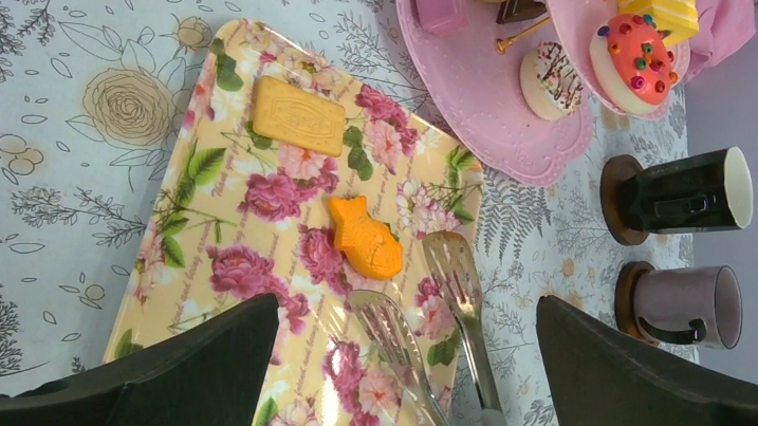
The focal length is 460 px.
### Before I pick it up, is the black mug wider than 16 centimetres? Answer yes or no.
No.

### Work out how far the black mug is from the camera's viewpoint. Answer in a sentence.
Measured from the camera, the black mug is 44.6 centimetres away.

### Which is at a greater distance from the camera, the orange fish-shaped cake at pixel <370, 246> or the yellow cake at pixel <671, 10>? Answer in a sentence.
Out of the orange fish-shaped cake at pixel <370, 246> and the yellow cake at pixel <671, 10>, the one further from the camera is the yellow cake.

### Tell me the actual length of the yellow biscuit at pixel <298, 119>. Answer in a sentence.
End to end, the yellow biscuit at pixel <298, 119> spans about 5.3 centimetres.

